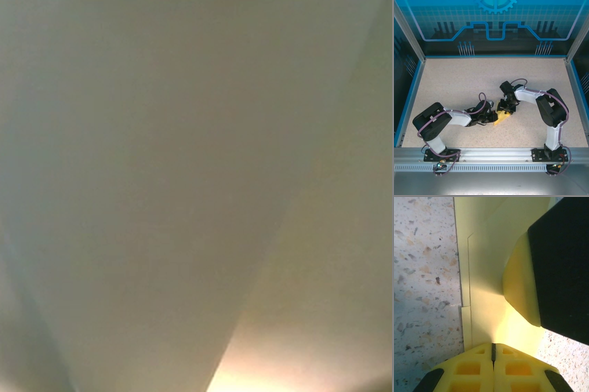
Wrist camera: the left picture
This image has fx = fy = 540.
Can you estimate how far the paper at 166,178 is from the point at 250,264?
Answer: Approximately 1.5 cm
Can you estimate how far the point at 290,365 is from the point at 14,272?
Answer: Approximately 4.5 cm
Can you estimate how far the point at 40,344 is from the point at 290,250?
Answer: Approximately 4.9 cm
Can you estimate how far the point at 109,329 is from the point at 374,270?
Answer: Approximately 4.1 cm
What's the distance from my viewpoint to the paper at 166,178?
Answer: Approximately 6.7 cm
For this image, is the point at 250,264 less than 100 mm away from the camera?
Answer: Yes
